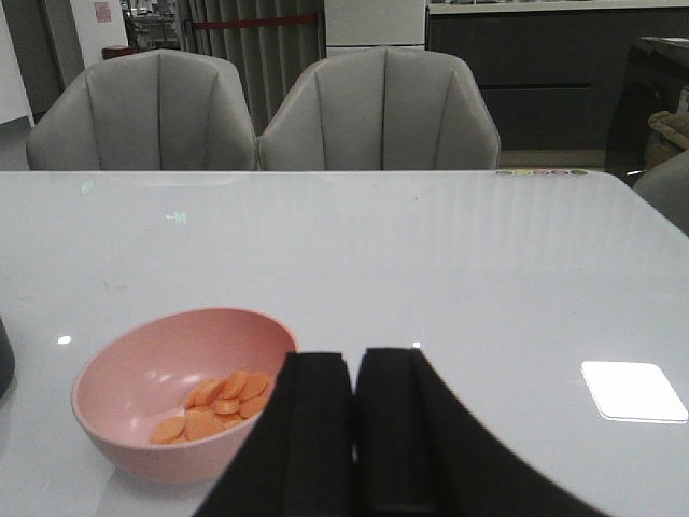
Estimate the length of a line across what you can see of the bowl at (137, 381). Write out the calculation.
True size ≈ 12.6 cm
Opposite edges: (126, 470), (218, 308)
Apparent size = sqrt((218 - 126)^2 + (470 - 308)^2) = 186 px
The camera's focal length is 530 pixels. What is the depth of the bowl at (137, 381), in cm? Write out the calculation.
Depth = focal length * true size / apparent size = 530 * 12.6 / 186 = 35.9 cm
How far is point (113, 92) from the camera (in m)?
1.171
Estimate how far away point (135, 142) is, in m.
1.195
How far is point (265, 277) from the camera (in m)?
0.556
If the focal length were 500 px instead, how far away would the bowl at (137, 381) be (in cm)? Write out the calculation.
Depth = focal length * true size / apparent size = 500 * 12.6 / 186 = 33.9 cm
